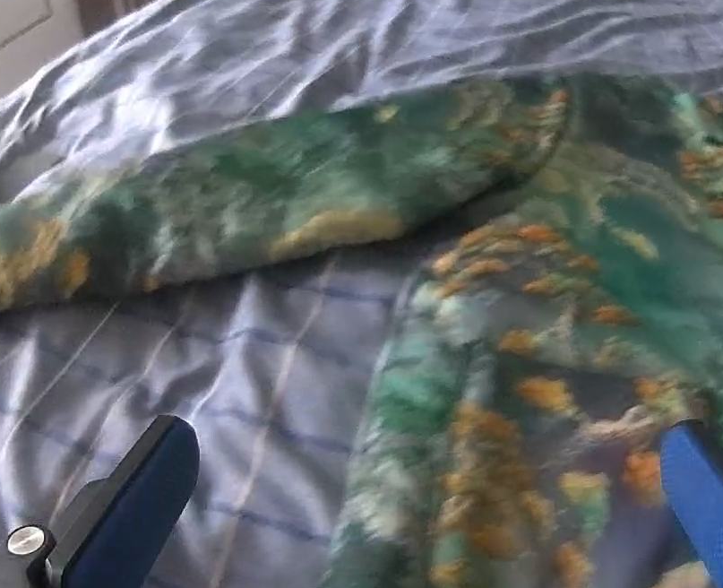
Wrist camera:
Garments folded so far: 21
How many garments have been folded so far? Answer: 21 garments have been folded so far.
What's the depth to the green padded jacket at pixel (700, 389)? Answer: Depth: 26 centimeters.
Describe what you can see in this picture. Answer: A green patterned garment with orange and yellow patches lies on a wrinkled, checked greyish-blue sheet, with the blue-tipped fingers of a gripper at the lower edges.
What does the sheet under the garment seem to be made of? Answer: It seems to be made of a soft woven fabric, such as cotton.
